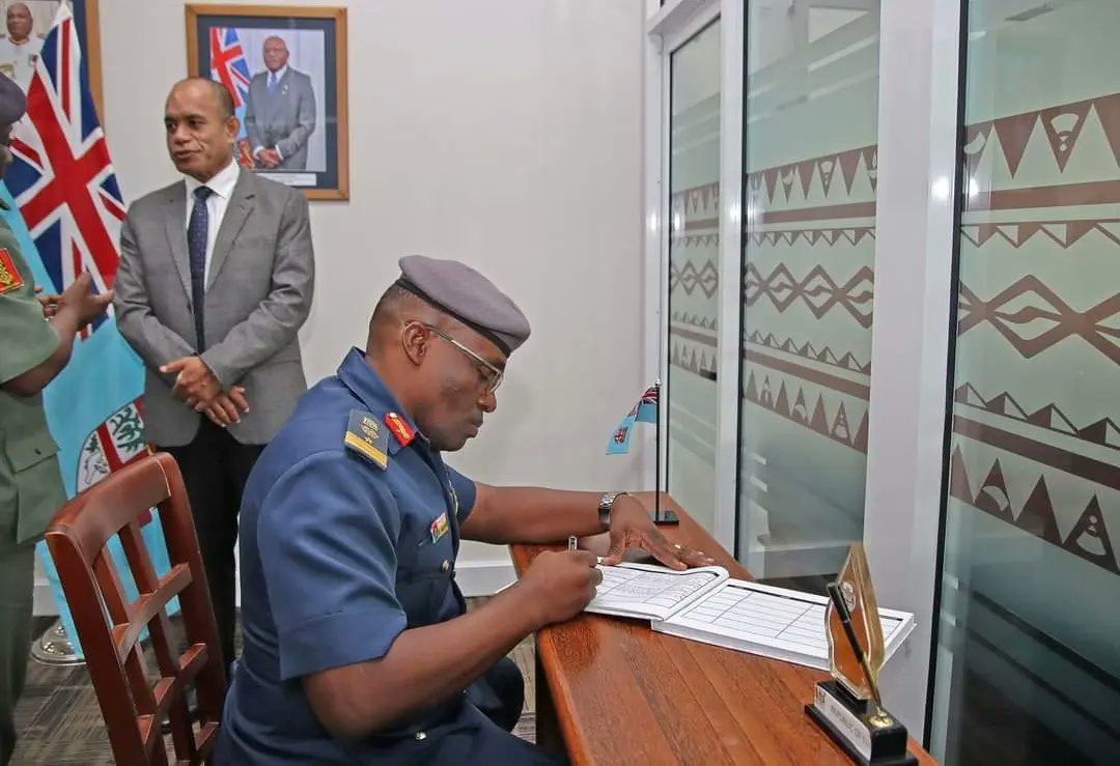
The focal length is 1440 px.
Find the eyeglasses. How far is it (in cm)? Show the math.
Position in the image: (485, 365)
Edge pixels: (424, 324), (501, 385)
Size in the image = sqrt((501 - 424)**2 + (385 - 324)**2) = 98 px
True size ~ 13.3 cm
Distance = focal length * true size / size in the image = 1440 * 13.3 / 98 = 195.4 cm
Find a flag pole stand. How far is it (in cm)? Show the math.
Position in the image: (656, 488)
Edge pixels: (655, 380), (662, 523)
Size in the image = sqrt((662 - 655)**2 + (523 - 380)**2) = 143 px
True size ~ 24.6 cm
Distance = focal length * true size / size in the image = 1440 * 24.6 / 143 = 247.7 cm
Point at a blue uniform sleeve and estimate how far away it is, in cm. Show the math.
Position in the image: (331, 565)
Edge pixels: (324, 453), (335, 665)
Size in the image = sqrt((335 - 324)**2 + (665 - 453)**2) = 212 px
True size ~ 25.6 cm
Distance = focal length * true size / size in the image = 1440 * 25.6 / 212 = 173.9 cm
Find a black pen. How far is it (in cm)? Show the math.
Position in the image: (854, 640)
Edge pixels: (830, 583), (882, 709)
Size in the image = sqrt((882 - 830)**2 + (709 - 583)**2) = 136 px
True size ~ 16.0 cm
Distance = focal length * true size / size in the image = 1440 * 16.0 / 136 = 169.4 cm
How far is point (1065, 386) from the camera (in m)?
1.953
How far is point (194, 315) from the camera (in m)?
3.299
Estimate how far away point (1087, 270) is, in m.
1.904
